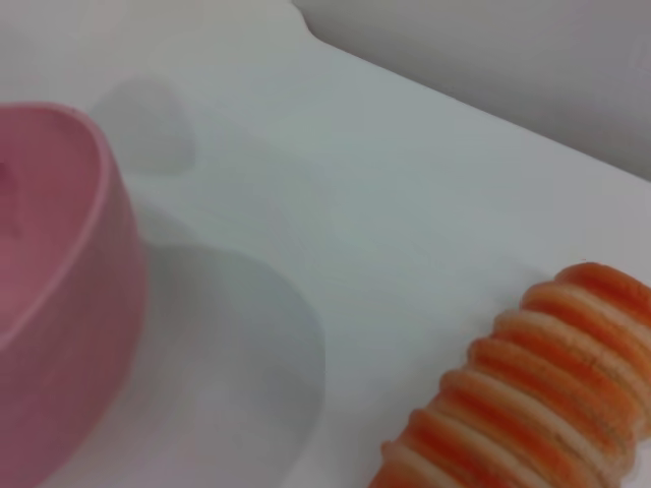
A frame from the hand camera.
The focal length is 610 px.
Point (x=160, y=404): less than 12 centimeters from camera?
no
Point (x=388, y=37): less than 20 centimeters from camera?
no
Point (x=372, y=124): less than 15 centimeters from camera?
no
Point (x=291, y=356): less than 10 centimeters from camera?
no
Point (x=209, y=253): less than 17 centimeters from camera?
no
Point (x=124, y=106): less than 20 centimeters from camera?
no
